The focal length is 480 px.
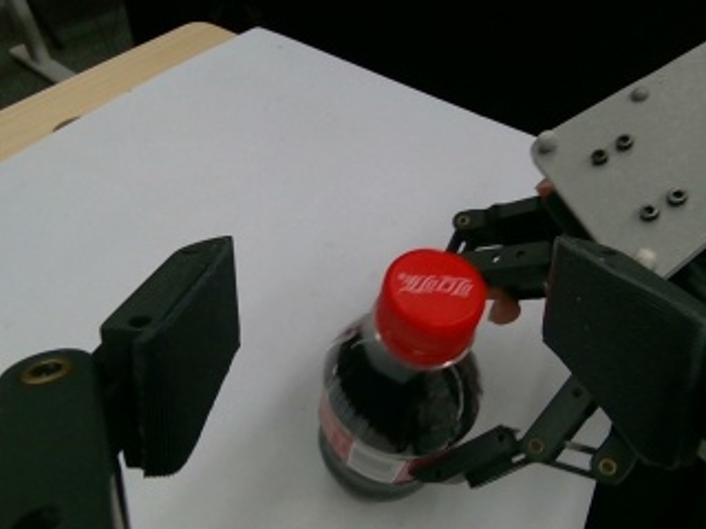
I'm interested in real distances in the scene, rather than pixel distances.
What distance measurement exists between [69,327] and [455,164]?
0.341 metres

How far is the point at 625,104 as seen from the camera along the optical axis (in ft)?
0.435

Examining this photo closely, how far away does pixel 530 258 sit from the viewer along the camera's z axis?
0.614 ft

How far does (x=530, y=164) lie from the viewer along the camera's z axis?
46.4 centimetres

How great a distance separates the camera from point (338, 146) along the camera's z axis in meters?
0.448

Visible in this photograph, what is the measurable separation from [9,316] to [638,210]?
351 mm

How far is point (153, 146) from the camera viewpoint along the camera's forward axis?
421mm

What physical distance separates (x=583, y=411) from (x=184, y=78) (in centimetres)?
47.8

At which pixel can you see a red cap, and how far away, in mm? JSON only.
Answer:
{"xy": [433, 305], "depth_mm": 137}

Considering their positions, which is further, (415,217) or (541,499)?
(415,217)

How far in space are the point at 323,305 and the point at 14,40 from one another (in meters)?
1.587

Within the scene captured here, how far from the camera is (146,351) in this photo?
0.226 ft

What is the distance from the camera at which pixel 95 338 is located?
30.4 cm

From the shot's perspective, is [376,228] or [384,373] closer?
[384,373]

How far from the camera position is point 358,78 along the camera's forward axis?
525mm

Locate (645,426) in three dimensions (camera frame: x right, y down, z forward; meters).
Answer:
(0.047, 0.026, 0.075)

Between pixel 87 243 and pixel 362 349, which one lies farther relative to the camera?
pixel 87 243

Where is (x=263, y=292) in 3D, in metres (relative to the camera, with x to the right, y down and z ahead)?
(-0.063, 0.019, 0.339)
